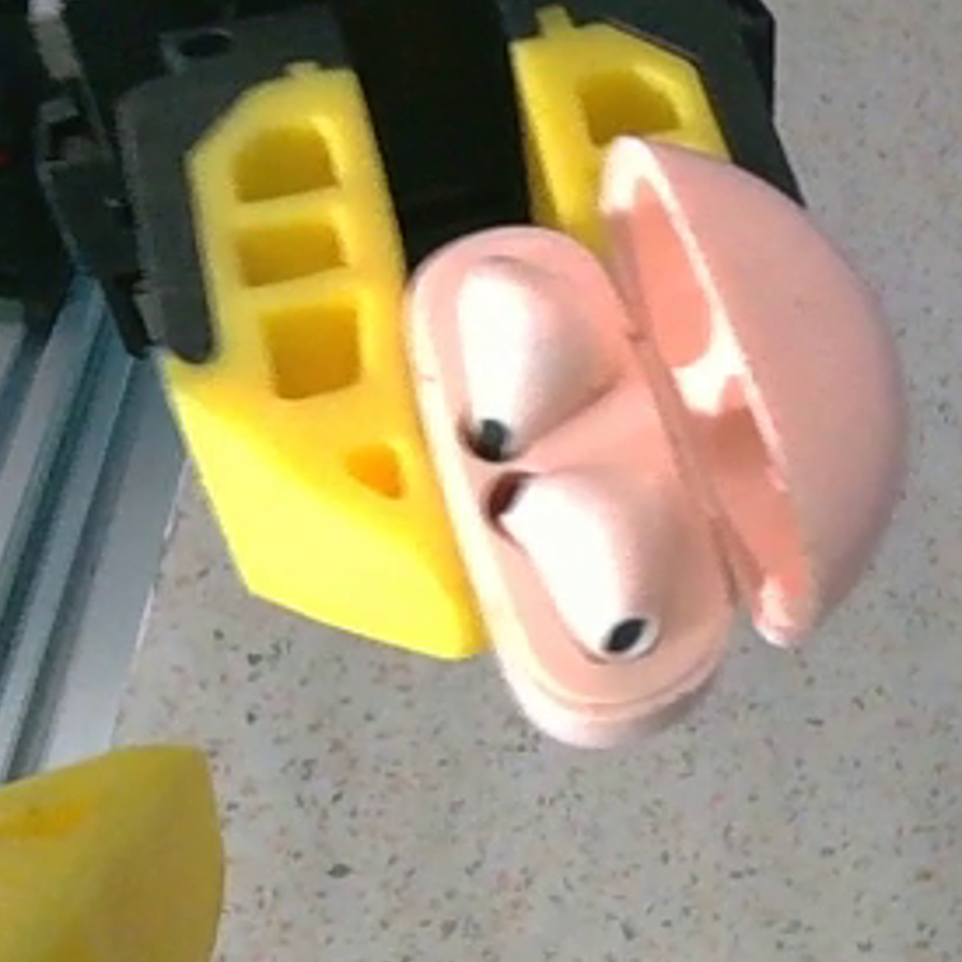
Is the case lid at <760, 316> located up or down from the pink case at <704, 467>, as seen in the picture? -> up
From what you can see, is the pink case at <704, 467> narrow enough to fit between fingers opened to 20 millimeters? Write 1 for yes and 0 for no. -> 0
hey, quick one: which side does the pink case at <704, 467> need to scoot toward to be centred horizontally in the picture? -> left
